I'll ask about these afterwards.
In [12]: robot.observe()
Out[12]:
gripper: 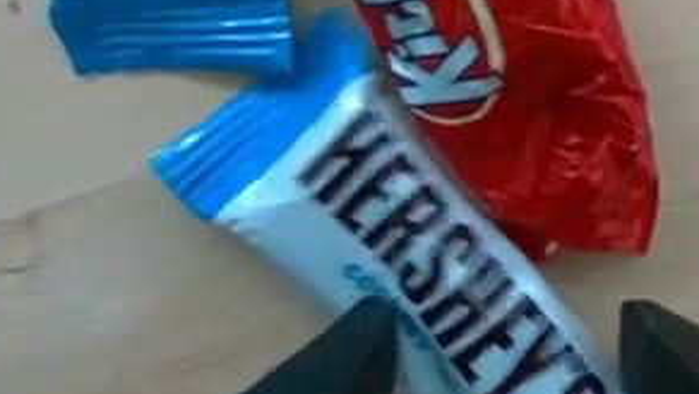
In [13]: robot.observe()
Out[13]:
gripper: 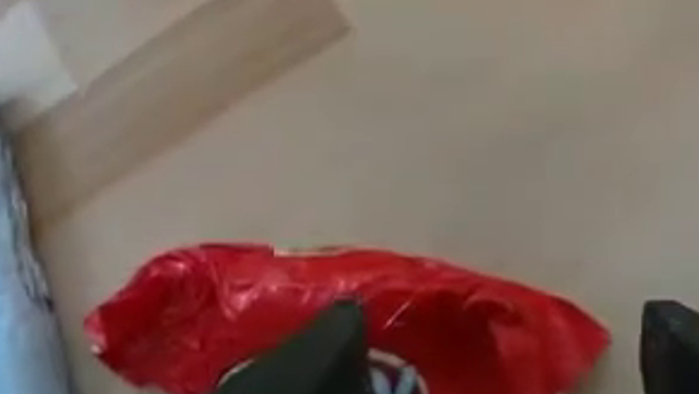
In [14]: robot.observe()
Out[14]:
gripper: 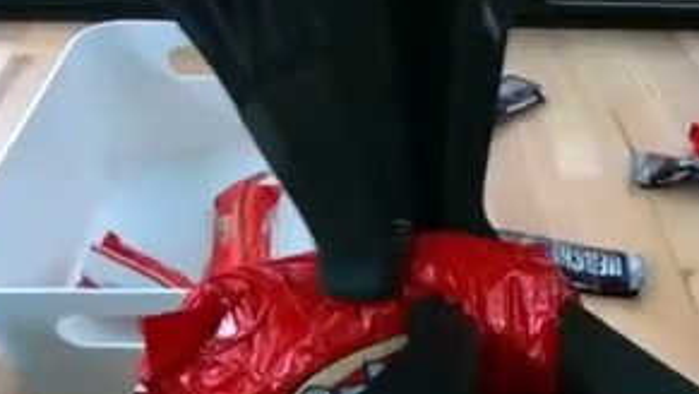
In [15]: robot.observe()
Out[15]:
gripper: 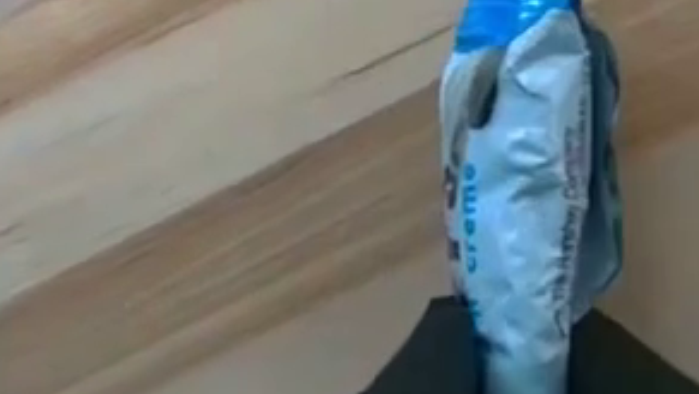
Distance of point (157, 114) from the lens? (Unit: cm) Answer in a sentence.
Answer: I'd estimate 12.4 cm.
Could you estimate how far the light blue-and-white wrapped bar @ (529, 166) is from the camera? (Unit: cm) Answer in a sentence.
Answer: I'd say 8.6 cm.
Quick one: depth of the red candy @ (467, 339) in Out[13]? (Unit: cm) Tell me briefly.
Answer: Somewhere near 12.7 cm.
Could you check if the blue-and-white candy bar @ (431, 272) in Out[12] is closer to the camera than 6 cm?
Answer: no
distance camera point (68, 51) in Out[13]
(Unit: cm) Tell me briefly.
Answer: Maybe 16.4 cm.
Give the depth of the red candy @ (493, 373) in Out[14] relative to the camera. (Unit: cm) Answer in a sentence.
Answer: The camera is 9.5 cm from the red candy @ (493, 373) in Out[14].
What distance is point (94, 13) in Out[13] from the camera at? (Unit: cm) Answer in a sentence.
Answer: It's roughly 16.4 cm from the lens.
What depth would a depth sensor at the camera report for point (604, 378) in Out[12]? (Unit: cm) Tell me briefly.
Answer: Somewhere near 10.1 cm.
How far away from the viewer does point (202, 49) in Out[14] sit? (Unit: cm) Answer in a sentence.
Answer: That's 12.2 cm.
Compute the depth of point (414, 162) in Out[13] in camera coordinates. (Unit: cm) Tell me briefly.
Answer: Somewhere near 14.3 cm.
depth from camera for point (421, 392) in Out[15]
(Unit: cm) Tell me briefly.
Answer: About 7.6 cm from the camera.
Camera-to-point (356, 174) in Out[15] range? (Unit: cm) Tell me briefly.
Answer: Somewhere near 11.3 cm.
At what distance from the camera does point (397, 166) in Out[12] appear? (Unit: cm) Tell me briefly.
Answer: About 10.1 cm from the camera.
